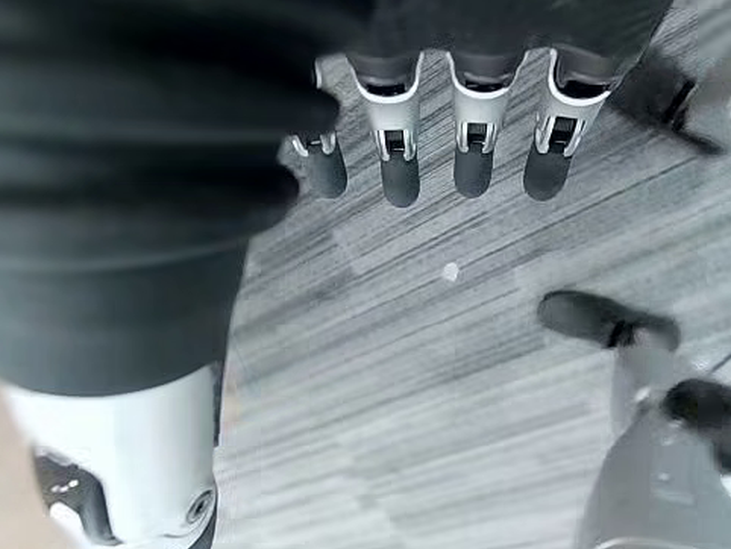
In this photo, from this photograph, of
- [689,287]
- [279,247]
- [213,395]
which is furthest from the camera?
[279,247]

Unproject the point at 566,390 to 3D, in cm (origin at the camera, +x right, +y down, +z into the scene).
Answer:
(29.3, 16.9, 67.9)

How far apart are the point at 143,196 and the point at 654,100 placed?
59.0 centimetres

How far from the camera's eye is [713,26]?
47.8 cm

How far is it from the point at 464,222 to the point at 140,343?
1.927 ft

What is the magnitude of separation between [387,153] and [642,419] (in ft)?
0.964

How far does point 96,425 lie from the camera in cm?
8.7

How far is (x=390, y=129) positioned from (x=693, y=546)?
9.53 inches

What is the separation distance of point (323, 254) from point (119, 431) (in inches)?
24.56

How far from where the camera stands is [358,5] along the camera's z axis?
0.066 metres

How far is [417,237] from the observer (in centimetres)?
65.8

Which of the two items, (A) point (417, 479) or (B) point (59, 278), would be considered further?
(A) point (417, 479)

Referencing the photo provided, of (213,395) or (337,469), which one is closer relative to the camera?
(213,395)

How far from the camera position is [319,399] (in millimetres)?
818

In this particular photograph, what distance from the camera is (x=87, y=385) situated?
0.253ft

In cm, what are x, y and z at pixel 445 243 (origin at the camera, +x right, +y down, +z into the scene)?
(10.9, -4.2, 65.0)

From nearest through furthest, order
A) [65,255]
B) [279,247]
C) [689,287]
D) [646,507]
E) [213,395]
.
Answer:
[65,255], [213,395], [646,507], [689,287], [279,247]

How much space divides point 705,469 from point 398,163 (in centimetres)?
26.8

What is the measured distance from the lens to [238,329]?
2.668 ft

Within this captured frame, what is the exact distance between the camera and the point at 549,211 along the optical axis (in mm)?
597

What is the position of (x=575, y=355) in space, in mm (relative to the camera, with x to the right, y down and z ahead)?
(295, 114, 656)

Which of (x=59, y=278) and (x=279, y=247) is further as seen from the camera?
(x=279, y=247)

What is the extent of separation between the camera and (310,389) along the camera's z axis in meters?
0.815
